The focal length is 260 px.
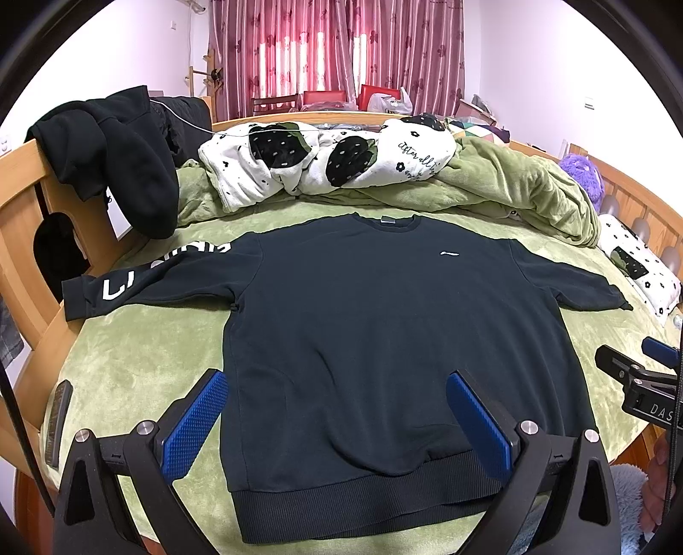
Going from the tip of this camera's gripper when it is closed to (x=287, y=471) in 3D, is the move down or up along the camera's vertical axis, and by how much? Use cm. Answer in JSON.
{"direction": "down", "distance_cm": 12.8}

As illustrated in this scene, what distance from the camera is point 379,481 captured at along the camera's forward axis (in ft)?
0.67

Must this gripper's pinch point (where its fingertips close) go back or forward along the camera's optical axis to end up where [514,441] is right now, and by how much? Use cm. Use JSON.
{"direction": "back", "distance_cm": 7.4}

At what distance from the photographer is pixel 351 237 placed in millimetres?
553

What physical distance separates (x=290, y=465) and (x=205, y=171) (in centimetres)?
70.6

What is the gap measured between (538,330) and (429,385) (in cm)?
24.5

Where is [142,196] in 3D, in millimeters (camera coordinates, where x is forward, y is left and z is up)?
(375, 374, 195)

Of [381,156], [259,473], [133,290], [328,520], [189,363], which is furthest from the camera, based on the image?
[381,156]

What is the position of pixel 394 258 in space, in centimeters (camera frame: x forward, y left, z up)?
(49.6, -11.0, 7.6)

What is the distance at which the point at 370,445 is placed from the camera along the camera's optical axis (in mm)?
225

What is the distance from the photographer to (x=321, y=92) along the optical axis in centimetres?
170.5

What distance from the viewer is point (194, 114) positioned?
641 millimetres

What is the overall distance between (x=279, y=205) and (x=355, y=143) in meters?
0.28

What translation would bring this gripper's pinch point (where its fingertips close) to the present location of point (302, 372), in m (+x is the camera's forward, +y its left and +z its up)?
(0.164, 0.040, -0.052)

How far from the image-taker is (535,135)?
122.4cm

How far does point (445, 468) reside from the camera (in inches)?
8.03

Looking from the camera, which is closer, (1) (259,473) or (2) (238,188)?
(1) (259,473)

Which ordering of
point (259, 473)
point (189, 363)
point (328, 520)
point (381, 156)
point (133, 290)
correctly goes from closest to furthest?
point (328, 520) → point (259, 473) → point (189, 363) → point (133, 290) → point (381, 156)

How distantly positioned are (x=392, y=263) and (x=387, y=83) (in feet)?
7.41

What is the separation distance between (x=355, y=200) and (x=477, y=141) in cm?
47.3

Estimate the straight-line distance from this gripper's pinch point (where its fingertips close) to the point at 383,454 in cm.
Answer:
15.3

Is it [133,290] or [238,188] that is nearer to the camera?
[133,290]

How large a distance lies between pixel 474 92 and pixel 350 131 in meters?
2.23

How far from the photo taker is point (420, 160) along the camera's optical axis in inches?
24.35

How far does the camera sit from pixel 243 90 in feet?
5.50

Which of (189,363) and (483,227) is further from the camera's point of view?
(483,227)

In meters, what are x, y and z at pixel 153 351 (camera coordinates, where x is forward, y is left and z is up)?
(0.317, 0.275, -0.081)
